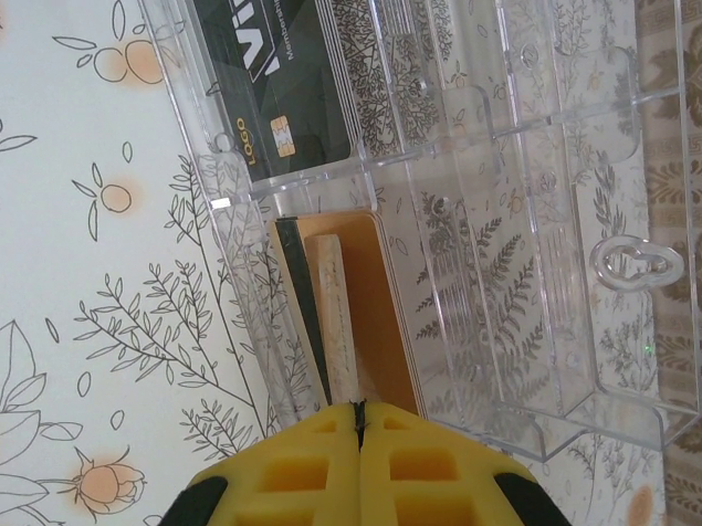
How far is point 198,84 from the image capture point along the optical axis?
140mm

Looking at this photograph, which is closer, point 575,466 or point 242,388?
point 242,388

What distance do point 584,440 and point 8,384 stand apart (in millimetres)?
310

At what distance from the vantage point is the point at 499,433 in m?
0.235

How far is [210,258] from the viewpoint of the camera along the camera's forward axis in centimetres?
14.7

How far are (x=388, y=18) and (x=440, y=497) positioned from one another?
177mm

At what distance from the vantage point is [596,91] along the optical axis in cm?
25.7

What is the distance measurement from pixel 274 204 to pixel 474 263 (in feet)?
0.355

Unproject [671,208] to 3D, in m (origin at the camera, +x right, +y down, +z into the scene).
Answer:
(0.244, -0.042, 0.324)

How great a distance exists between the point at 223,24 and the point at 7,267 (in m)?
0.098

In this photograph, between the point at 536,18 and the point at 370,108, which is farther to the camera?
the point at 536,18

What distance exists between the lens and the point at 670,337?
0.352 m

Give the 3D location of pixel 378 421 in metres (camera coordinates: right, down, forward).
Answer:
(0.005, 0.030, 0.082)

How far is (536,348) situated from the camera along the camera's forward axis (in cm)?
24.6

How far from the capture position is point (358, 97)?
171mm

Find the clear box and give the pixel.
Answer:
[527,219]

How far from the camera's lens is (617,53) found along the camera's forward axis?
0.266 meters
